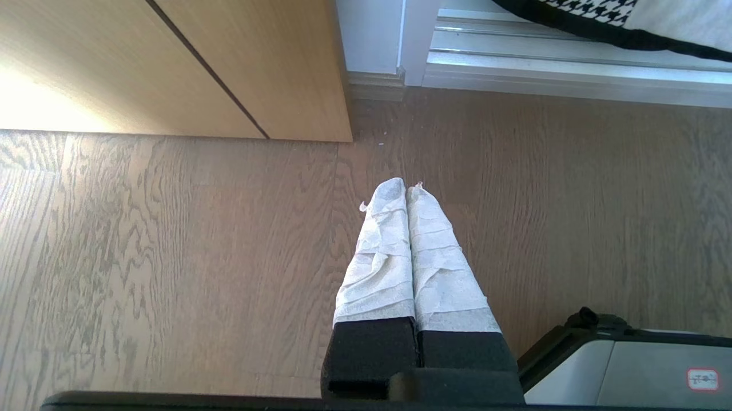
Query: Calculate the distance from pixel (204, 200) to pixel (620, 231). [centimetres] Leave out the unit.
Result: 76.7
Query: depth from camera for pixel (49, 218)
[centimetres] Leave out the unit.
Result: 69.1
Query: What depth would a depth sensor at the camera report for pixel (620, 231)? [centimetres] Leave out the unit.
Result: 67.7
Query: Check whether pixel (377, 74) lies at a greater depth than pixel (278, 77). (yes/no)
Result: Yes
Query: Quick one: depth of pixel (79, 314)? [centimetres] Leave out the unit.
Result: 67.1
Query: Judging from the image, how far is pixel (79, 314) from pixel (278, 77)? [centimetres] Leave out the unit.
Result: 58.3
